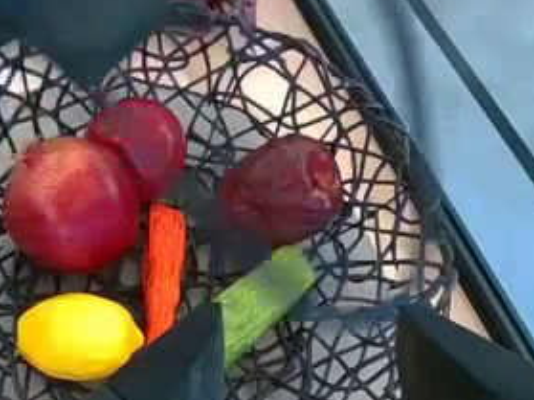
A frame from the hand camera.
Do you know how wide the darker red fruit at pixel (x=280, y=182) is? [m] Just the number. 0.089
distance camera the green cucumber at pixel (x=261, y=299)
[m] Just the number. 0.393
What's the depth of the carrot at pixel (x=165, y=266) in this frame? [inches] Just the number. 15.5
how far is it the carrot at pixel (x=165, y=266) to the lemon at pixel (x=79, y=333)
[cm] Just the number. 7.1
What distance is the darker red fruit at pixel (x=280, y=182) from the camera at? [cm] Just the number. 40.0
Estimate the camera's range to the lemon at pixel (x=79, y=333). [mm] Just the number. 349
